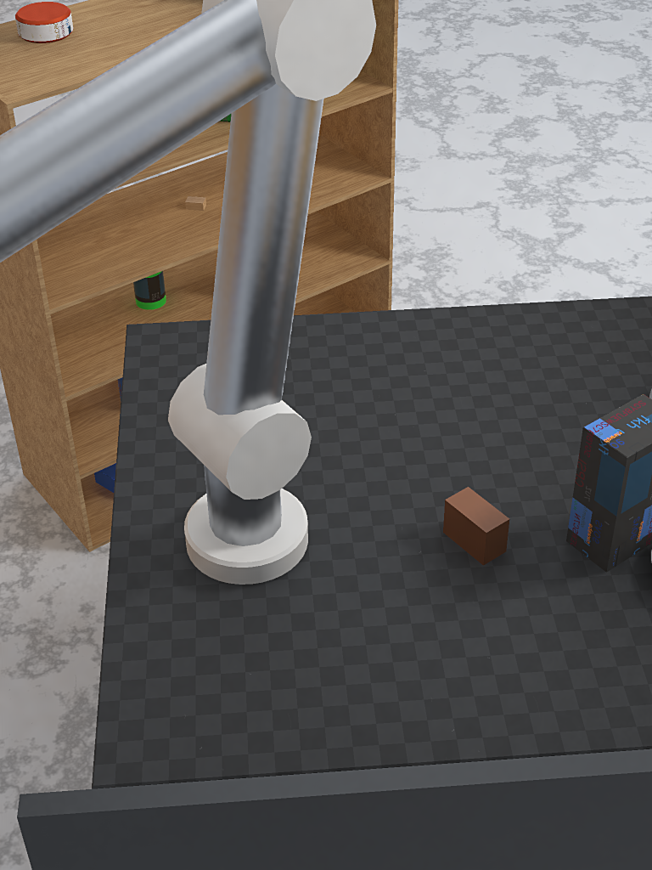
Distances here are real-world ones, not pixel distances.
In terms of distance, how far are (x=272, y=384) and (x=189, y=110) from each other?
340 millimetres

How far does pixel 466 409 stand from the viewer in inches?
66.36

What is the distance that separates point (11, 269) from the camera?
2091 mm

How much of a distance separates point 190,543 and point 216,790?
52.4cm

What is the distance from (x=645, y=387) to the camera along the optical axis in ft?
5.631

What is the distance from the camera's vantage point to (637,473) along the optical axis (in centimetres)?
137.9

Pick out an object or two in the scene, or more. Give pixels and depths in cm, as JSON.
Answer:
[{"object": "block", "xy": [475, 525], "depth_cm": 144.7}]

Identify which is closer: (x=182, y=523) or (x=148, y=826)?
(x=148, y=826)

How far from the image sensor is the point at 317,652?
1.373 m

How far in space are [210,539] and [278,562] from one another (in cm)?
8.2

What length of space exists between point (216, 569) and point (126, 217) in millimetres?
1003

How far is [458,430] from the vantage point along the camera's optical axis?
1.654 metres

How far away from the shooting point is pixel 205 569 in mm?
1452

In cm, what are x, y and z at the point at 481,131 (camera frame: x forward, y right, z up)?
(364.8, 44.1, 86.0)

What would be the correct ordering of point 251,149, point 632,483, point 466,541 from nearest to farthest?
point 251,149, point 632,483, point 466,541

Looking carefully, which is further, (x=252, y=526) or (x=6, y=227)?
(x=252, y=526)

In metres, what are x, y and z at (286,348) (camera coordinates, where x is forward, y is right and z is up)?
(1.319, -0.040, 0.088)

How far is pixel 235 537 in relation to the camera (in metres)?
1.442
